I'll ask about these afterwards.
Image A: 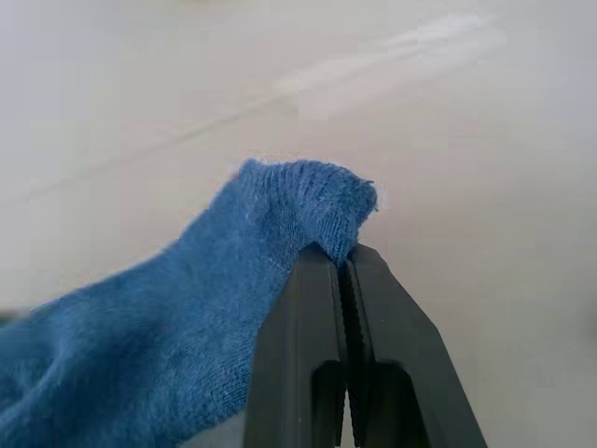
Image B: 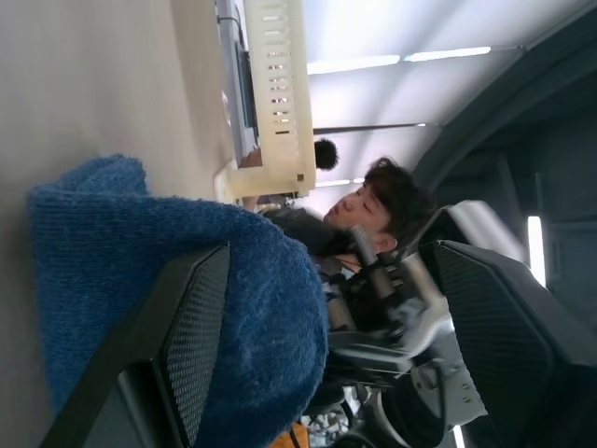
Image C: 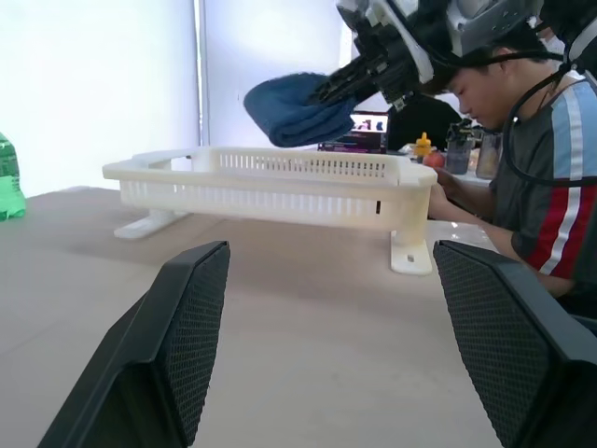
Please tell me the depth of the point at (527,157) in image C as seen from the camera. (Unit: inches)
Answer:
28.1
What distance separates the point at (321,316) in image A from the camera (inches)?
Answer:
2.5
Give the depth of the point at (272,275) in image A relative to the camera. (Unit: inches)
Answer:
4.3
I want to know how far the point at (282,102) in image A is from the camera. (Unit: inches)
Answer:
10.1
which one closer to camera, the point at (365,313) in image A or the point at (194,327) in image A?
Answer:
point at (365,313) in image A
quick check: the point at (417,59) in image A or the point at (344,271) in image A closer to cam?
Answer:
point at (344,271) in image A
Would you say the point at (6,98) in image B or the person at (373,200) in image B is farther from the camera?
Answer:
person at (373,200) in image B
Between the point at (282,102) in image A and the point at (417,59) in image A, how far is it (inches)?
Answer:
4.3
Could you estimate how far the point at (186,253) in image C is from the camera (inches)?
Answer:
3.6
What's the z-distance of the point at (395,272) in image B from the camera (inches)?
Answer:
8.3
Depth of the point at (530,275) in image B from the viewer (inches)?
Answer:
2.9
